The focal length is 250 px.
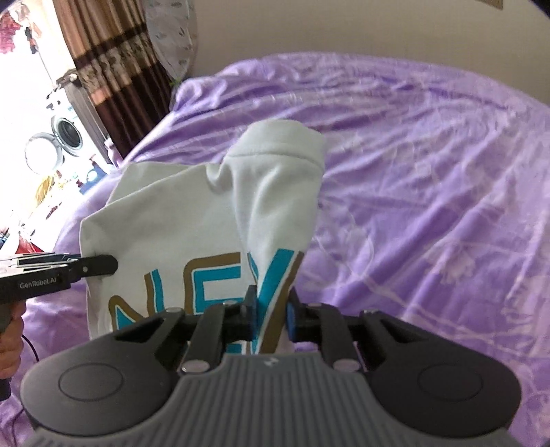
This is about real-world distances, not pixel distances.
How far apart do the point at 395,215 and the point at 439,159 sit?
173mm

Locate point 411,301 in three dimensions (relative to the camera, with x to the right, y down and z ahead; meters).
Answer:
(0.158, 0.079, 0.252)

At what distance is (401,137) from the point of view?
1.409ft

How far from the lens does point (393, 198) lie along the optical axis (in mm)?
342

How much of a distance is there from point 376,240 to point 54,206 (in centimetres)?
273.3

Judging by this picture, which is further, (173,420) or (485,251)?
(485,251)

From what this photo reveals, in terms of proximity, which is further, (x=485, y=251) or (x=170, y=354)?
(x=485, y=251)

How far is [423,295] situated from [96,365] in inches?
11.83

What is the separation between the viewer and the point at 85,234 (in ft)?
0.639

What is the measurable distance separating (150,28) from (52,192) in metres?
2.026

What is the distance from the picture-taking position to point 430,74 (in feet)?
1.899

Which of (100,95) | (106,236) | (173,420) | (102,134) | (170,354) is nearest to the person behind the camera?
(173,420)

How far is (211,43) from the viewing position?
1.410 metres

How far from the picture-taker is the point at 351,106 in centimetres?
50.2

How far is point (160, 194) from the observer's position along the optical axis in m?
0.175

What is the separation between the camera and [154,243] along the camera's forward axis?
0.177 meters

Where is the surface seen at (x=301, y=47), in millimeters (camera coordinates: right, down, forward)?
(193, -1134, 1299)
